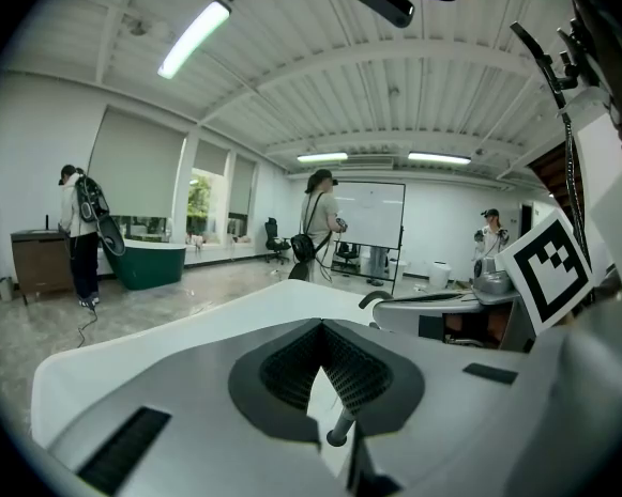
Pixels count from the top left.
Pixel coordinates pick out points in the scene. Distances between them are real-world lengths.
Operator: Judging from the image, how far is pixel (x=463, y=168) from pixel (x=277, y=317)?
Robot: 4.77 meters.
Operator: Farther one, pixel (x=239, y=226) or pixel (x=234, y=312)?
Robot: Pixel (x=239, y=226).
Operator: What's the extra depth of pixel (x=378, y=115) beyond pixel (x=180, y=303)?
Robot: 0.33 meters.
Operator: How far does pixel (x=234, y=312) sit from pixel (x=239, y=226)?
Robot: 3.43 meters.
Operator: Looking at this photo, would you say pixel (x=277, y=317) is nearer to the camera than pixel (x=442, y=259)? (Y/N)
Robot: Y.
